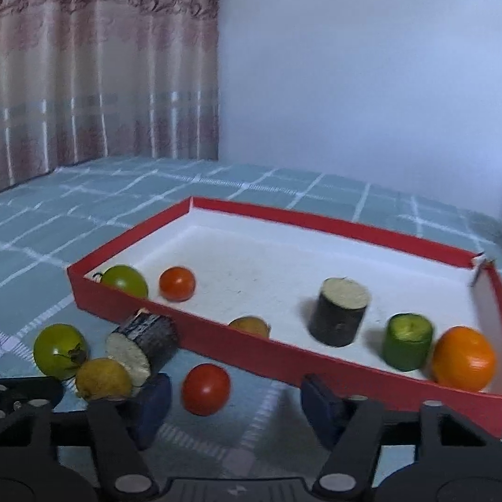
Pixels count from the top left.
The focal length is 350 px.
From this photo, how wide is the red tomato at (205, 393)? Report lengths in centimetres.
2.5
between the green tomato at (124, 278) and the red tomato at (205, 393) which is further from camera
green tomato
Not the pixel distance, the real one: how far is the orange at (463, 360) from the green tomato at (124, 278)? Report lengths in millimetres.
225
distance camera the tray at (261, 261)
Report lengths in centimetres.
31.6
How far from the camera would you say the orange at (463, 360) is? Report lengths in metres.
0.168
